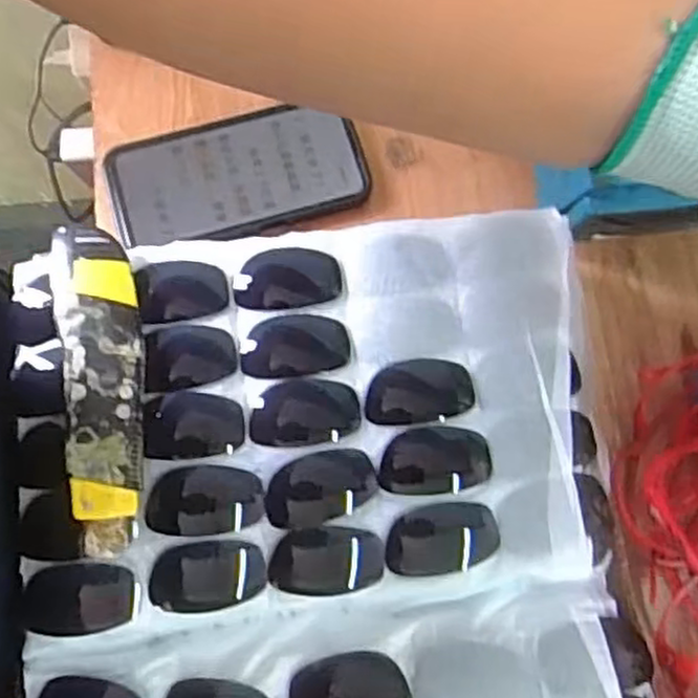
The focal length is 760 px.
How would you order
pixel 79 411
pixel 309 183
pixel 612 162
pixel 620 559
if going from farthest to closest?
pixel 309 183
pixel 620 559
pixel 79 411
pixel 612 162

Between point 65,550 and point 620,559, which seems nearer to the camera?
point 65,550

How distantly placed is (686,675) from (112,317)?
1.118ft

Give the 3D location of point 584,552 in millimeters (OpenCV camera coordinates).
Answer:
(114, 99, 371)

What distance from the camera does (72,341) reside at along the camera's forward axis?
1.188 ft

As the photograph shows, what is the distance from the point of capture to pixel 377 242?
0.403 meters

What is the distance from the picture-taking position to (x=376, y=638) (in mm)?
365

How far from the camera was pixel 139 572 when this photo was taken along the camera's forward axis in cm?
36.7

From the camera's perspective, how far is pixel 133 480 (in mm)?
356

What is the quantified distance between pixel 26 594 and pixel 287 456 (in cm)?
14.0

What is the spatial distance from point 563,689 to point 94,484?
0.235 m

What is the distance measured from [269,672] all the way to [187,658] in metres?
0.040

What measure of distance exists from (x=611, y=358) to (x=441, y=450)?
14.5 centimetres

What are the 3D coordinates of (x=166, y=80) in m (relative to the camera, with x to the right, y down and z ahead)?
(-0.123, -0.181, 0.514)

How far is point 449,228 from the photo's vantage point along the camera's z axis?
15.94 inches

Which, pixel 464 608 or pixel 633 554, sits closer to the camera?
pixel 464 608

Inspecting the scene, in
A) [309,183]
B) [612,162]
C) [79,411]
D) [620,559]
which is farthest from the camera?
[309,183]

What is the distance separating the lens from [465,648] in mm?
359

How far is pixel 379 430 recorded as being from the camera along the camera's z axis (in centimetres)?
38.1

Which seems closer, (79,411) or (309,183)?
(79,411)

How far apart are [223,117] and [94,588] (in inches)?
12.00

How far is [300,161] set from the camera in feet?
1.640

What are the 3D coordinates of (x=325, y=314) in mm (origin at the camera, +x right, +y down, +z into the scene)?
(-12, -18, 396)
